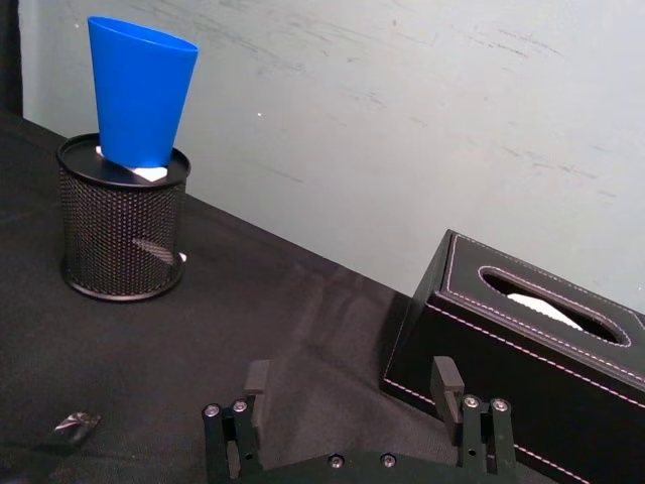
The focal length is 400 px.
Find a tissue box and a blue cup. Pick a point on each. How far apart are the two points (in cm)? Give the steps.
Tissue box: pixel (571, 382), depth: about 24.8 cm
Blue cup: pixel (142, 65), depth: about 22.5 cm
Gap across the image: about 32.2 cm
Depth gap = 24.8 - 22.5 = 2.3 cm
Total distance = sqrt(gap across the image^2 + depth gap^2) = sqrt(32.2^2 + 2.3^2) = 32.3 cm
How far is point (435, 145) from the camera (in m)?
0.643
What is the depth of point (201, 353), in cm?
27.1
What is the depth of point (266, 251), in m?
0.407
